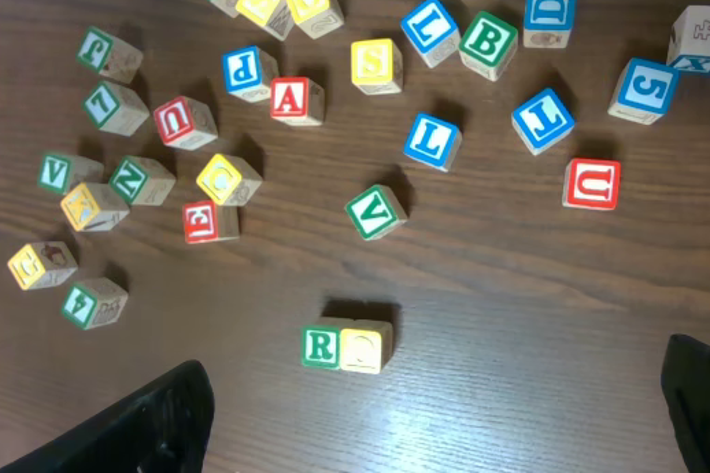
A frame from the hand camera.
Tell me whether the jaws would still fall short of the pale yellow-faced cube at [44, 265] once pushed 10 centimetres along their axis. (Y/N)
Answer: Y
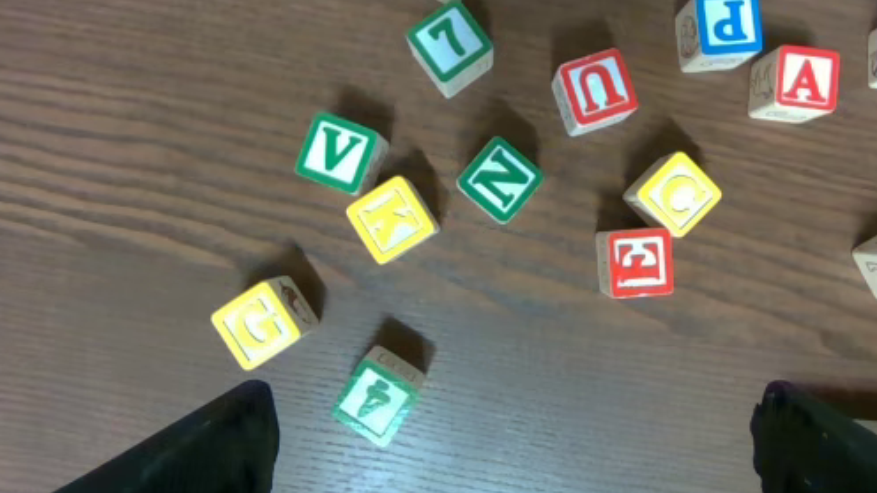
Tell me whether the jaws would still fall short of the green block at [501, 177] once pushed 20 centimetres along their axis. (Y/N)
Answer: N
